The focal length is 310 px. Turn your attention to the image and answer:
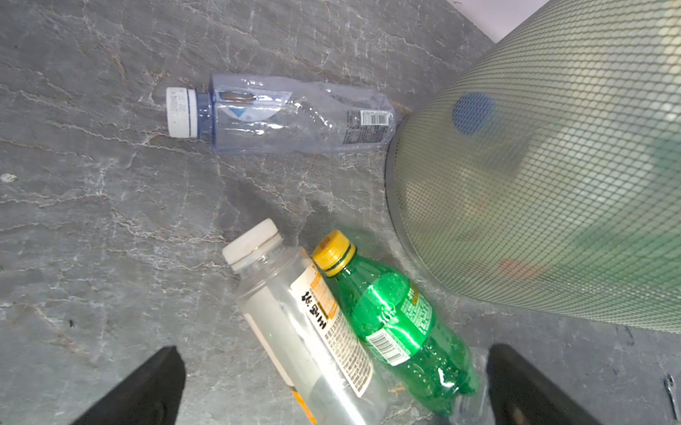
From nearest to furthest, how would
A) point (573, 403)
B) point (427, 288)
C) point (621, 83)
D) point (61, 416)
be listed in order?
point (573, 403)
point (621, 83)
point (61, 416)
point (427, 288)

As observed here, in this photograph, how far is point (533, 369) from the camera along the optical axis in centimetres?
8.4

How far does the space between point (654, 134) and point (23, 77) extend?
360 millimetres

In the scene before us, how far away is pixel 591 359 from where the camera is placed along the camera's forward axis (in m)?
0.429

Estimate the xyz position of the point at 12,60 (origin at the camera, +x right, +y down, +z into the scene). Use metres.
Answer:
(-0.220, -0.095, 0.192)

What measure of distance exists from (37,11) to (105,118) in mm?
83

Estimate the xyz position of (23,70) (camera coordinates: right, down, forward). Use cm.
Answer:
(-21.5, -9.0, 19.4)

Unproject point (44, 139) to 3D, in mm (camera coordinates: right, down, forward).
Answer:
(-198, -46, 195)

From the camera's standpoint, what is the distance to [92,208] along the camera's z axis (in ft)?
0.664

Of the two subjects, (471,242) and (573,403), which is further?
(471,242)

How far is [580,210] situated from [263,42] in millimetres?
273

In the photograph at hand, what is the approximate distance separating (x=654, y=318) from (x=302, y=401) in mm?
210

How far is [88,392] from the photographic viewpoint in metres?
0.191

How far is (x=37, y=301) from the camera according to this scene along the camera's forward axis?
0.605ft

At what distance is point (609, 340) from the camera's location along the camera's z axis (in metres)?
0.457

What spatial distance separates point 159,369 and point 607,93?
0.712ft

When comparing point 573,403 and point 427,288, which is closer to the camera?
point 573,403

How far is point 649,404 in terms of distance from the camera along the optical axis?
0.477 m

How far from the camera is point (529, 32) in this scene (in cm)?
20.5

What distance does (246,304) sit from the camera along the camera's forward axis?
0.659 feet

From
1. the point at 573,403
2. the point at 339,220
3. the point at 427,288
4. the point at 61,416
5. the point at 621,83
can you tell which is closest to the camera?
the point at 573,403

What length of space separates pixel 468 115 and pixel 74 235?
0.288 metres

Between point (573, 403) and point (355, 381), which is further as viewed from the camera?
point (355, 381)
